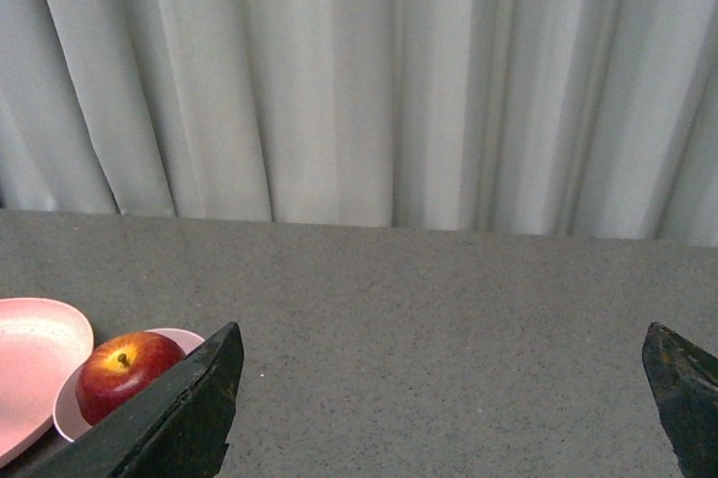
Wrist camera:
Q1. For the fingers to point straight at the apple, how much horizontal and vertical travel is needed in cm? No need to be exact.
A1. 21 left; 21 down

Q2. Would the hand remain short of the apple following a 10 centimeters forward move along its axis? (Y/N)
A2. Y.

